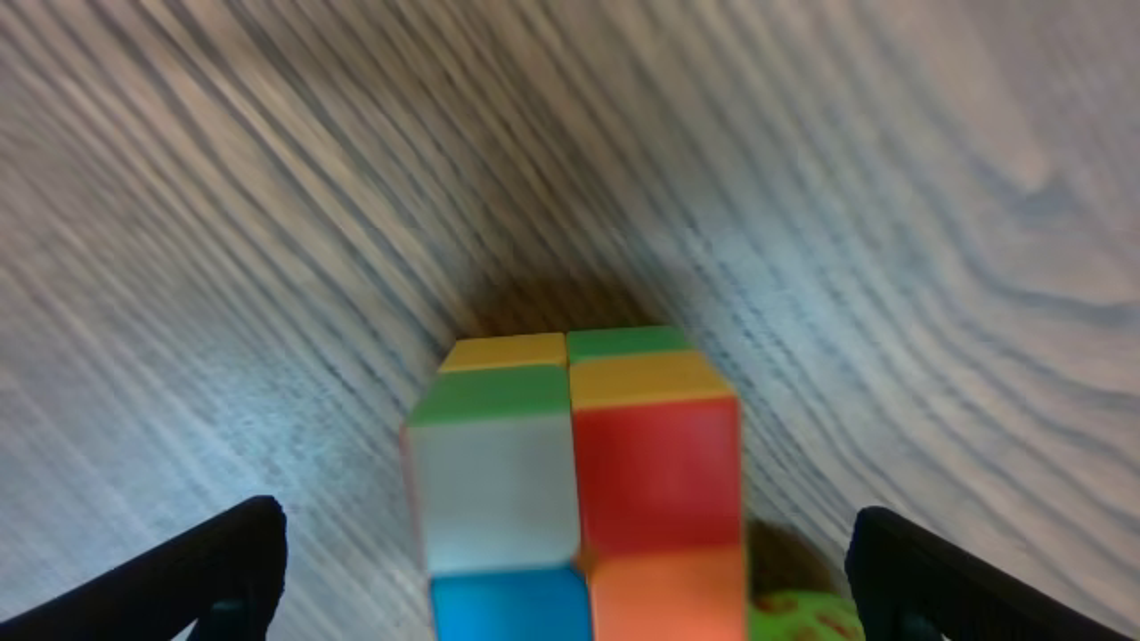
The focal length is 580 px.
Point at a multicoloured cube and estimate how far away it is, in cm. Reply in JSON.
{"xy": [572, 430], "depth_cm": 8.3}
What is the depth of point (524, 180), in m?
0.125
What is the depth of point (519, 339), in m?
0.128
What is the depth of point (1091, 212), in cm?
13.1
